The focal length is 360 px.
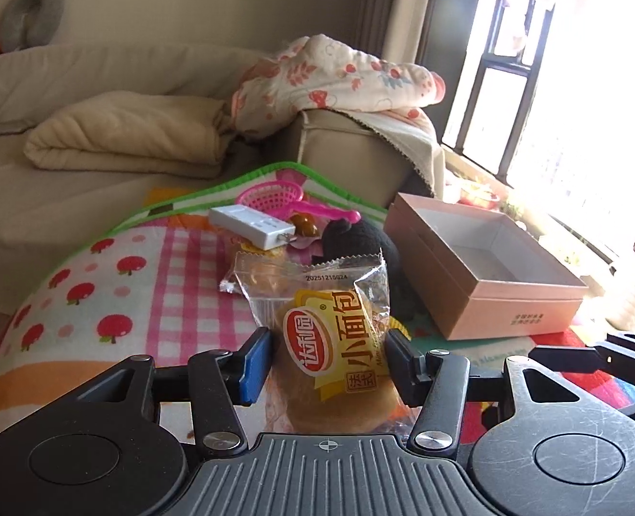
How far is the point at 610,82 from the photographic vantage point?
158.6 centimetres

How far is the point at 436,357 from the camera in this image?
0.10m

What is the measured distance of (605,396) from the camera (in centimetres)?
27.7

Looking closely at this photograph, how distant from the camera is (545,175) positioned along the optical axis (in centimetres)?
227.3

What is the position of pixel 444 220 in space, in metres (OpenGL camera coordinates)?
(0.177, 0.051, -0.477)

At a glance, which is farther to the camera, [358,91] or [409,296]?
[358,91]

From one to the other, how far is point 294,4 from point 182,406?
1313 mm

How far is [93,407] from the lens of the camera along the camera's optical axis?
65 millimetres

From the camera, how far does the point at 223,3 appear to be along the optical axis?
1.00m

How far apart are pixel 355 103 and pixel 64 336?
53.8cm

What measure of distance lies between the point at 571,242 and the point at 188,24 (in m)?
2.35

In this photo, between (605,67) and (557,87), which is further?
(557,87)

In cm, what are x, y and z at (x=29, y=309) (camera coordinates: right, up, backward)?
(-29.1, -5.4, -27.4)

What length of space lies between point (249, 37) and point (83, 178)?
0.83 metres

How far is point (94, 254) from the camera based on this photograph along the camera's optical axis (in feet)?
1.09

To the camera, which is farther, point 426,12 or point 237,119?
point 426,12

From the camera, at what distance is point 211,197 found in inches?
18.75

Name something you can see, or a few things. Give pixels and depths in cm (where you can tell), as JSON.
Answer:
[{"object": "pink toy net", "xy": [278, 196]}, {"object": "packaged bread roll", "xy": [341, 355], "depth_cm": 11.5}]
